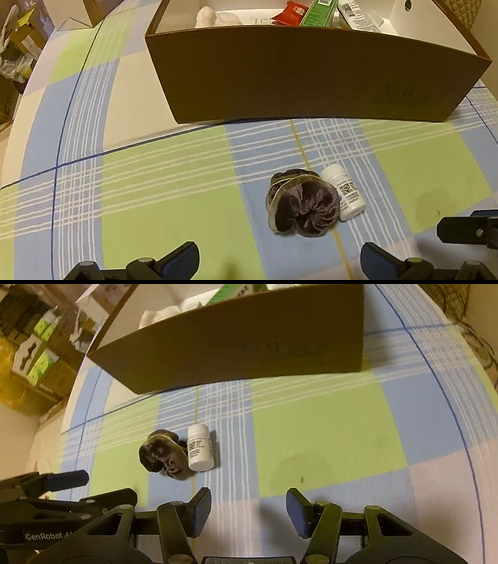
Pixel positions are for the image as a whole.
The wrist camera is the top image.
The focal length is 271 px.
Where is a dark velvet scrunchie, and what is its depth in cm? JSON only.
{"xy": [304, 205], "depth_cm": 20.4}
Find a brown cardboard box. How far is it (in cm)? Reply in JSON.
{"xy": [317, 74], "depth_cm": 22.9}
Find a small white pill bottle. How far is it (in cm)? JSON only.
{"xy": [344, 191], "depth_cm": 22.8}
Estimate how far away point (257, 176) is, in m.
0.259
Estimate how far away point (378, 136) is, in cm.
29.1
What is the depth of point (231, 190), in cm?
25.1
